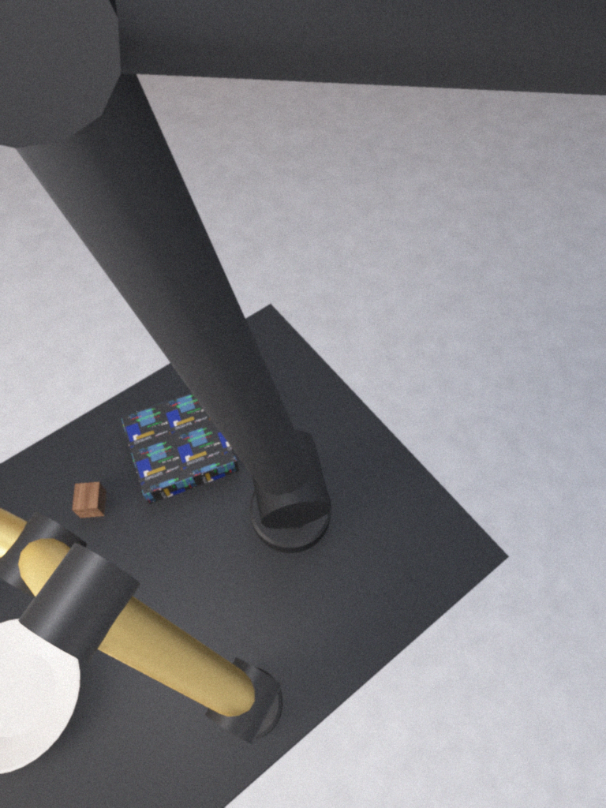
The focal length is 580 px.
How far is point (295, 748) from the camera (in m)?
1.422
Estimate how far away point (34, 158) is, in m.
0.269
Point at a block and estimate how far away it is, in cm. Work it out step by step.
Location: (89, 499)
Endpoints: (89, 483), (89, 516)
Size in the image = 516 - 483 = 33 px
Physical size ≈ 4.7 cm
Distance = focal length * physical size / size in the image = 580 * 4.7 / 33 = 82.6 cm
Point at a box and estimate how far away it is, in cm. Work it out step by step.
Location: (177, 447)
Endpoints: (164, 401), (193, 487)
Size in the image = sqrt((193 - 164)^2 + (487 - 401)^2) = 91 px
Physical size ≈ 14.3 cm
Distance = focal length * physical size / size in the image = 580 * 14.3 / 91 = 91.1 cm
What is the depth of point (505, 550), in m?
1.659
